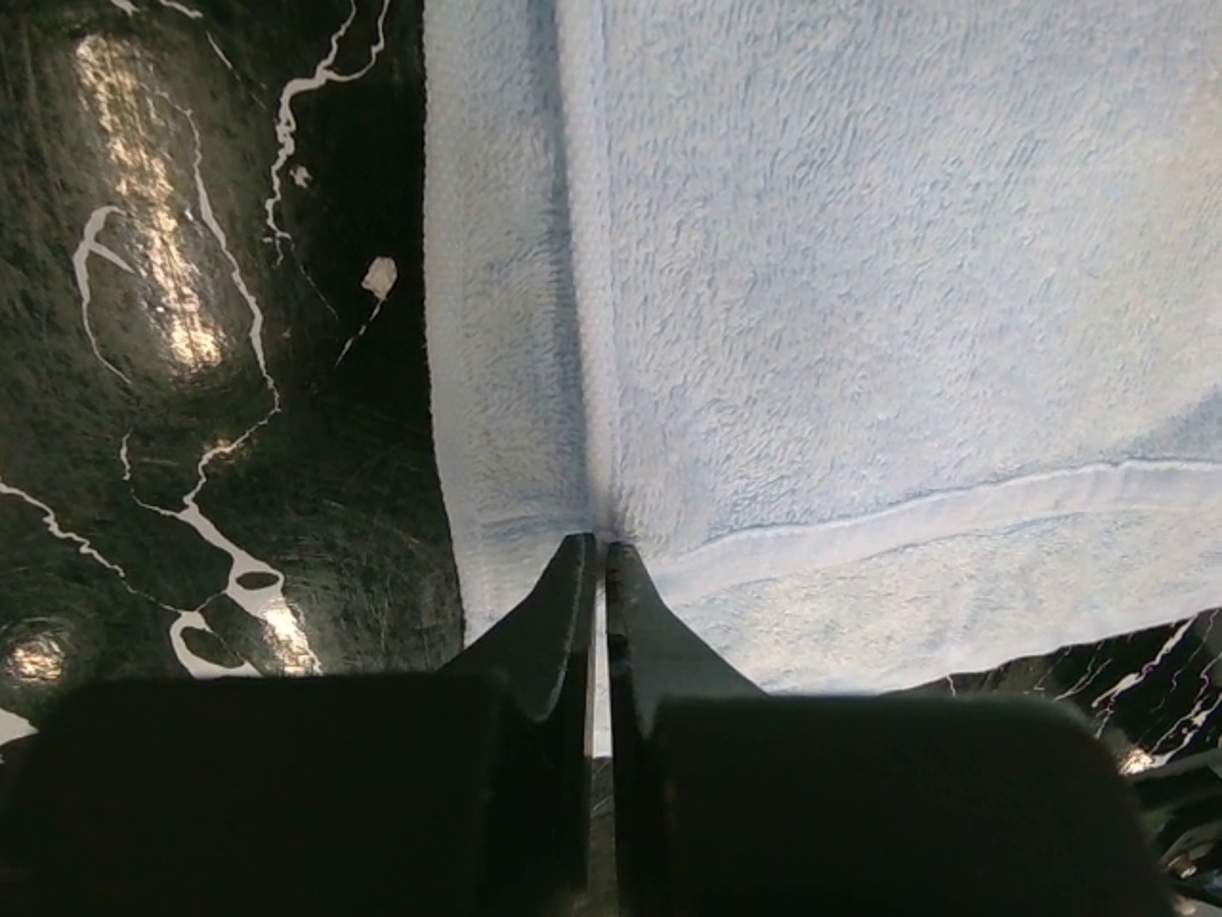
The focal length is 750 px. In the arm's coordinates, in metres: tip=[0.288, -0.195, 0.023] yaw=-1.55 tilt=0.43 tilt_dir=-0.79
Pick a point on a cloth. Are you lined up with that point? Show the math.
Cloth: pixel (841, 287)
Spot straight below the gripper: (587, 527)
Error right in the picture ≈ 0.051 m
Error up in the picture ≈ 0.048 m
Picture right, in the arm's axes = (cos(yaw), sin(yaw)) = (cos(-1.55), sin(-1.55)) = (0.021, -1.000)
Picture up, in the arm's axes = (-sin(yaw), cos(yaw)) = (1.000, 0.021)
Move = error right × picture right + error up × picture up = 0.051 × (0.021, -1.000) + 0.048 × (1.000, 0.021) = (0.049, -0.050) m
Target = tip + move = (0.288, -0.195) + (0.049, -0.050) = (0.337, -0.245) m
Length of the move = √(0.049² + (-0.050)²) = 0.070 m
Lined up (within 0.02 m)? 0.070 ≥ 0.02, so no
